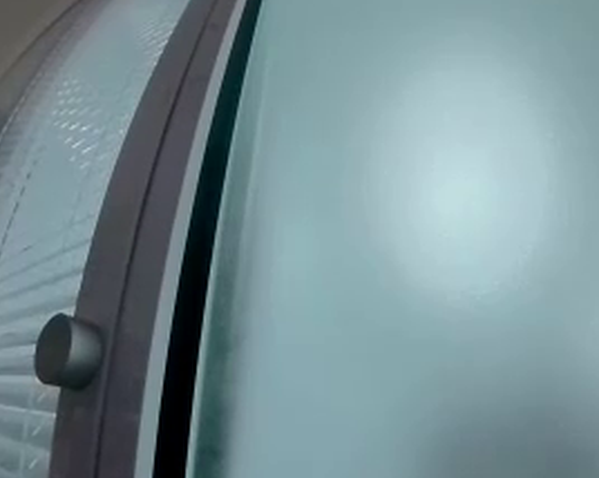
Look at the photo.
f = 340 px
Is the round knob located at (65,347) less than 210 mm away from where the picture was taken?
Yes.
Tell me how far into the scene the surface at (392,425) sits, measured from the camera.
111 mm.
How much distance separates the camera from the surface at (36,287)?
214 mm.
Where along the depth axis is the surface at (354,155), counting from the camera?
174 mm.
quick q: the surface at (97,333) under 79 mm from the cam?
No.
